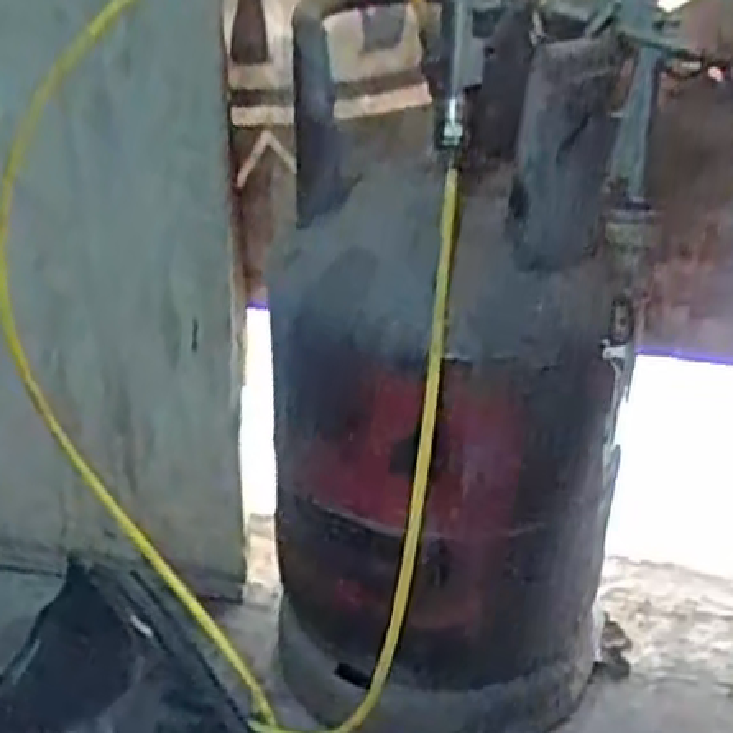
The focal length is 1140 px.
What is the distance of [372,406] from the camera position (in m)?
0.88

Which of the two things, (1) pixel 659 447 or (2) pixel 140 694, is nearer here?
(2) pixel 140 694

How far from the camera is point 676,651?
1.09 metres

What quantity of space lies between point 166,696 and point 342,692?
0.15 meters

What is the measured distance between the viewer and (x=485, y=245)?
77.8 centimetres

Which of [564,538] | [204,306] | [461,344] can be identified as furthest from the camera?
[204,306]

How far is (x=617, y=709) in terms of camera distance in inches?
39.65

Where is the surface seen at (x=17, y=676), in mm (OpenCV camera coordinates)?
(-287, 255, 937)

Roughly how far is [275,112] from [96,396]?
31.4cm

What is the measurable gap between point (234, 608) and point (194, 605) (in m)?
0.10

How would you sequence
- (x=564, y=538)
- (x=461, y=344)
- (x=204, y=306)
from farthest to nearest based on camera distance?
(x=204, y=306) > (x=564, y=538) > (x=461, y=344)

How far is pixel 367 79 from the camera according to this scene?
1037 mm

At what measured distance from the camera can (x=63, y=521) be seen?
3.696ft

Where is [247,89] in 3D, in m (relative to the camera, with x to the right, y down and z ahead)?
(-0.106, -0.248, 1.042)

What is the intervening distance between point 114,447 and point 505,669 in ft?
1.44

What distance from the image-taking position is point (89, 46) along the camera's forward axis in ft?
3.22

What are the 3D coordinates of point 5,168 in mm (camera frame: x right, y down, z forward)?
(-319, -175, 1031)

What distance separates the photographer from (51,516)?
1.12 metres

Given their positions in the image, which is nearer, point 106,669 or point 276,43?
point 106,669

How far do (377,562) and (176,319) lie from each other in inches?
12.90

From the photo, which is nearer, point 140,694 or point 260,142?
point 140,694

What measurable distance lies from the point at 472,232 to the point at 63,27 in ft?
1.38

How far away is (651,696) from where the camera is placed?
1.02 metres
